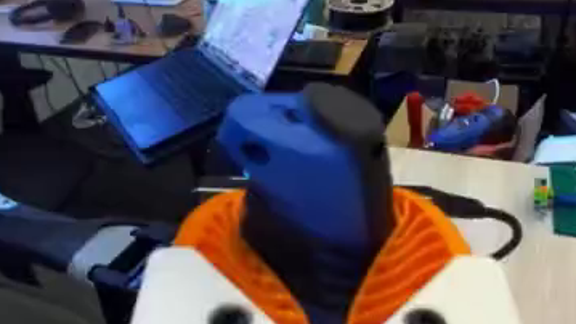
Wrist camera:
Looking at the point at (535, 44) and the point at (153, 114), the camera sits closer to the point at (153, 114).
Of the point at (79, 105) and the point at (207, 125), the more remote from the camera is the point at (79, 105).
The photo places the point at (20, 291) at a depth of 0.47 metres.
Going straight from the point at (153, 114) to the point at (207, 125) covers 0.11 metres.
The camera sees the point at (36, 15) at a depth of 1.91 metres.
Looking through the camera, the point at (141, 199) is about 2.30 metres away.
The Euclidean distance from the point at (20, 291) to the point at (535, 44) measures 2.40 metres.
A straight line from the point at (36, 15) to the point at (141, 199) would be 0.77 metres long.
